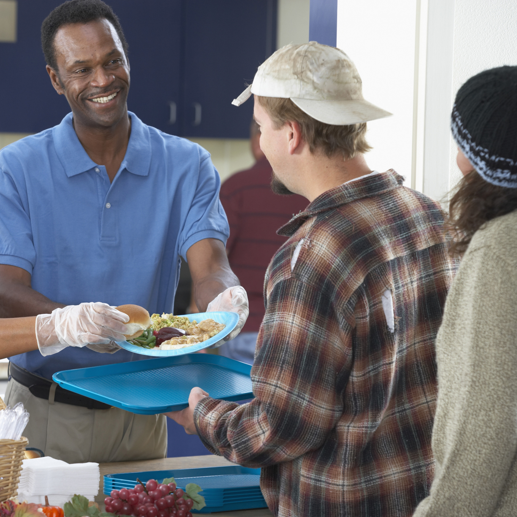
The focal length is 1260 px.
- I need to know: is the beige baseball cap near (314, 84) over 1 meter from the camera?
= yes
